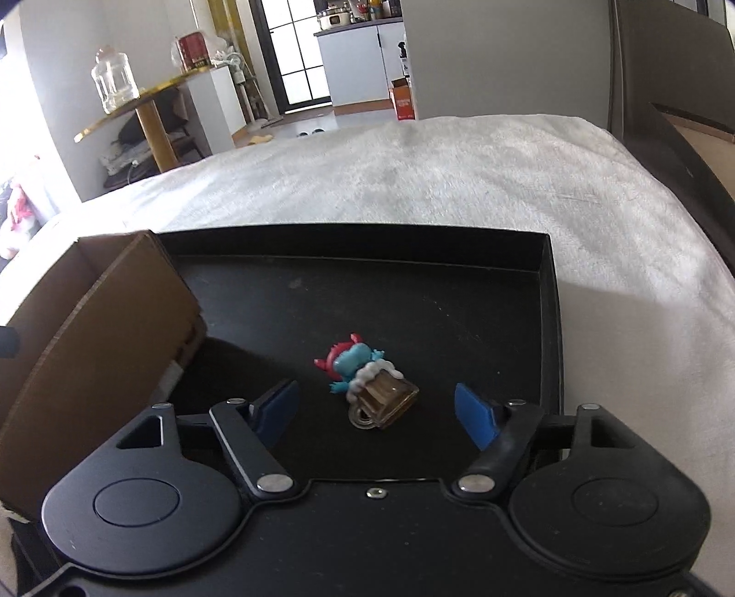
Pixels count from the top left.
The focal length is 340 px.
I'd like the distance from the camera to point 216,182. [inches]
Maybe 21.4in.
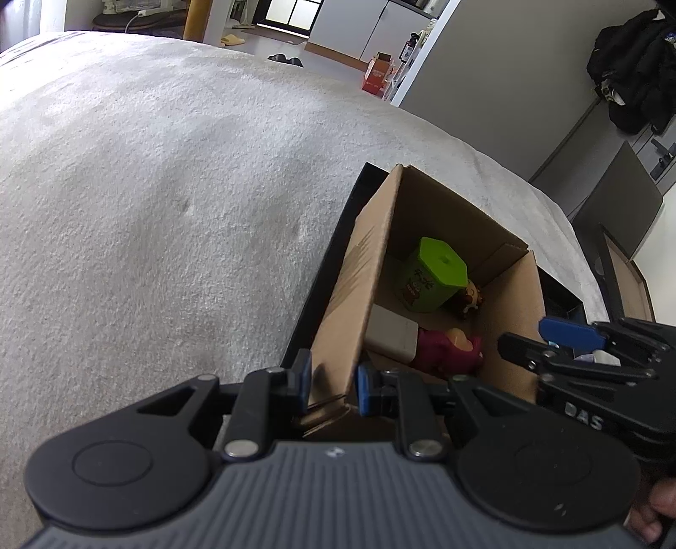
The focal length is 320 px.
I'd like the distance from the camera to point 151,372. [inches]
Maybe 7.2in.
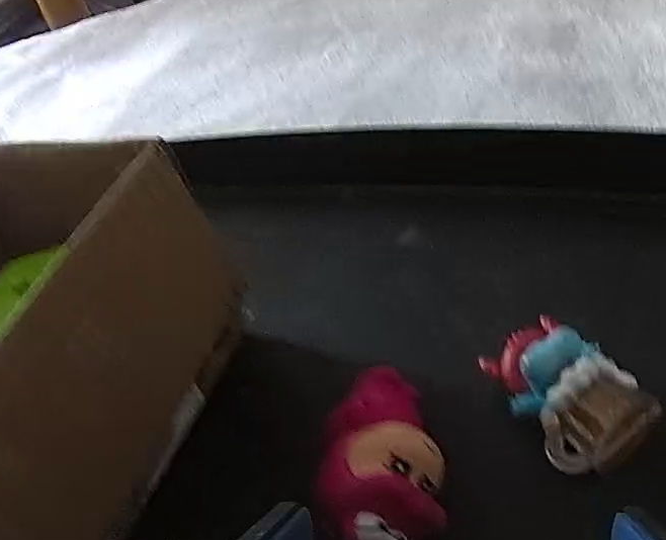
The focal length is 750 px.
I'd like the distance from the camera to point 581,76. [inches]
Maybe 16.1in.
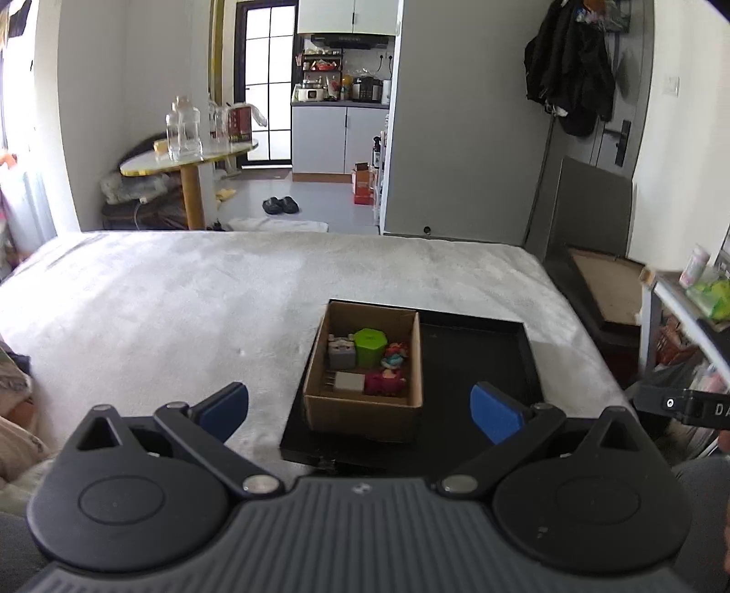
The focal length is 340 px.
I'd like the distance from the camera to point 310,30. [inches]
Maybe 88.6in.
